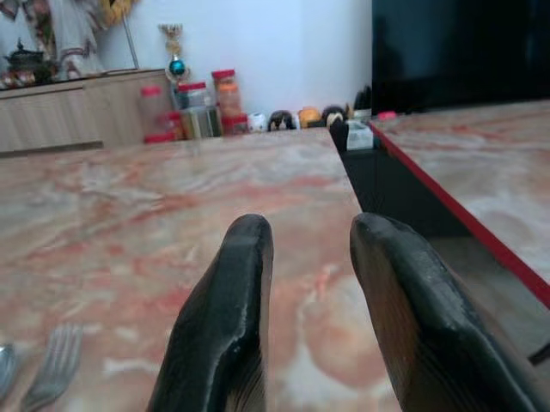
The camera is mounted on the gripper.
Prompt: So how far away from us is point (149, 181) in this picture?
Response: 594 mm

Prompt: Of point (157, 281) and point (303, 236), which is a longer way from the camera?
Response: point (303, 236)

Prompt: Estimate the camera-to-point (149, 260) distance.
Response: 347 mm

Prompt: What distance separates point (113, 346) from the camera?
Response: 241 mm

